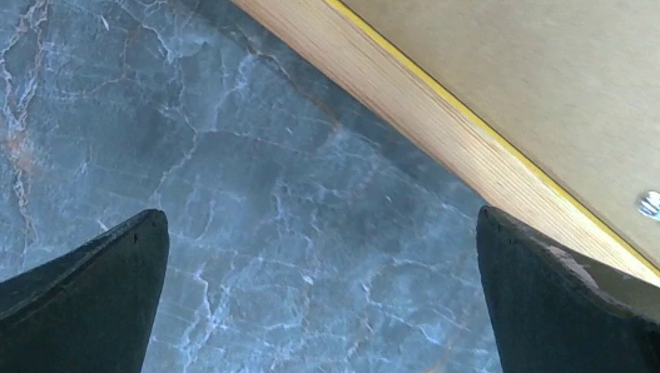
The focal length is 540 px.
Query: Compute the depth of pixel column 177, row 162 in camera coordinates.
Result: 7 inches
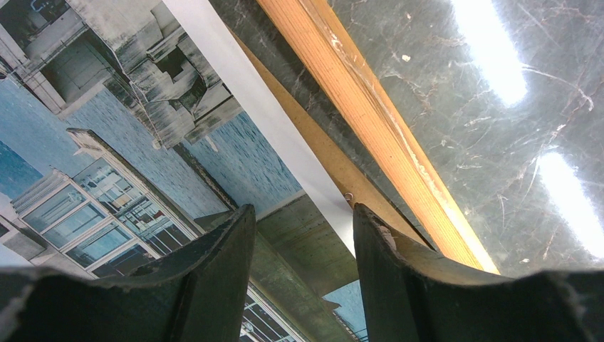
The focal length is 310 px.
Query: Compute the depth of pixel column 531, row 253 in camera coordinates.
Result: 7 inches
